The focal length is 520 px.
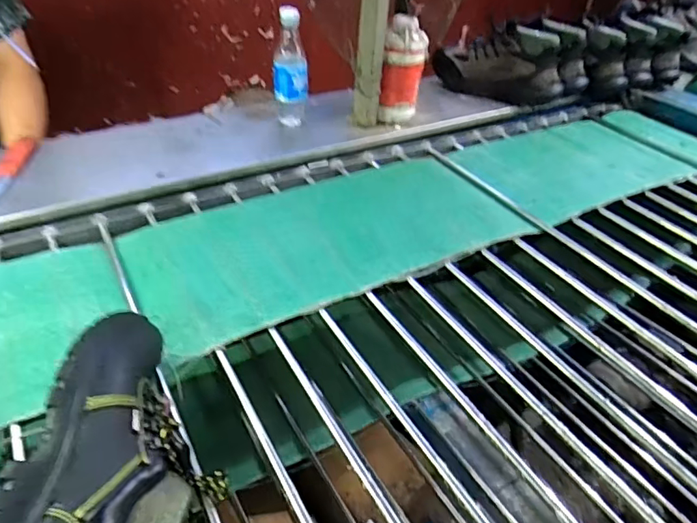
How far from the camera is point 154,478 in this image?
1.443 ft

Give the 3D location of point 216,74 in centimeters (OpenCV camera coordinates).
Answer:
(-57.6, -81.4, 227.6)

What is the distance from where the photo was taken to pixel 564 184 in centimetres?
98.3

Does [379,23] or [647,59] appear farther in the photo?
[647,59]

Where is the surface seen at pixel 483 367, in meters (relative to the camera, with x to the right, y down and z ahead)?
(0.320, 0.252, 1.240)

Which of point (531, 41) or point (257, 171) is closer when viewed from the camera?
point (257, 171)

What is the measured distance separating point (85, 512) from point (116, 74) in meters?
2.07

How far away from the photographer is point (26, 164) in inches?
33.91

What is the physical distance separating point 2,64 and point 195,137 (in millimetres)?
474

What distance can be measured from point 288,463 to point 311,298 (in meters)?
0.34

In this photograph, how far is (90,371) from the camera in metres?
0.46

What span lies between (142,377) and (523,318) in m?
0.95

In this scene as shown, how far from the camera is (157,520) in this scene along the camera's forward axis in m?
0.42

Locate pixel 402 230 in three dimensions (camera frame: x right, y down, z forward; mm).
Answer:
(85, -48, 815)

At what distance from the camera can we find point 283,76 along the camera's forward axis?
0.97 m

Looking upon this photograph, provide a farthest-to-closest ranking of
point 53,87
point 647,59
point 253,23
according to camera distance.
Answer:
point 253,23, point 53,87, point 647,59

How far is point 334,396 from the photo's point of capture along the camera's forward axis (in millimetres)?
1042

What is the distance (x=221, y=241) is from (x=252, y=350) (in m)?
0.32

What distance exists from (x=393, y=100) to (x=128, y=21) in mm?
1479

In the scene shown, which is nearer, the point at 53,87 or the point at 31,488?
the point at 31,488

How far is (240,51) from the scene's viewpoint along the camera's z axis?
2.27 meters

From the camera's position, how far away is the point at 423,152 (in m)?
1.05

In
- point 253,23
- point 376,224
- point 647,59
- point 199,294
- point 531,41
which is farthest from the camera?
point 253,23
